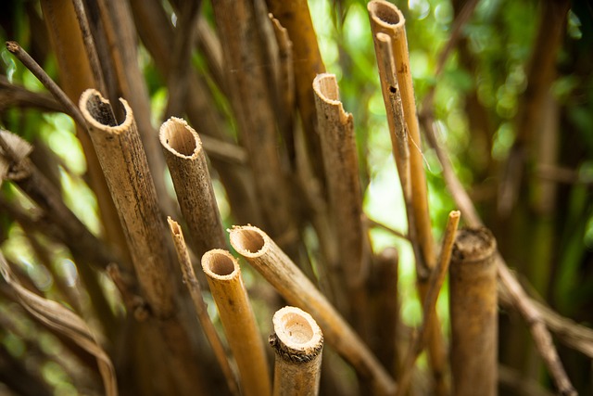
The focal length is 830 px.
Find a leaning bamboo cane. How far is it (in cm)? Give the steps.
Location: (343, 192)
Edge pixels: (326, 73), (361, 322)
Size in the image = sqrt((361 - 326)^2 + (322 - 73)^2) = 251 px
Actual size: about 20.2 cm
Depth = focal length * actual size / size in the image = 830 * 20.2 / 251 = 66.8 cm
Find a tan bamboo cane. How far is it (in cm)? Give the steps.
Location: (407, 157)
Edge pixels: (382, 1), (443, 393)
Size in the image = sqrt((443 - 382)^2 + (393 - 1)^2) = 397 px
Actual size: about 28.6 cm
Depth = focal length * actual size / size in the image = 830 * 28.6 / 397 = 59.8 cm
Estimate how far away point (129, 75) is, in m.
0.69
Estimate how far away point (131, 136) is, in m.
0.55
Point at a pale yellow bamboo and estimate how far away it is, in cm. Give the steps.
Location: (193, 184)
Edge pixels: (172, 117), (209, 249)
Size in the image = sqrt((209 - 172)^2 + (249 - 117)^2) = 137 px
Actual size: about 9.4 cm
Depth = focal length * actual size / size in the image = 830 * 9.4 / 137 = 56.9 cm
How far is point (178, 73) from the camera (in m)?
0.74
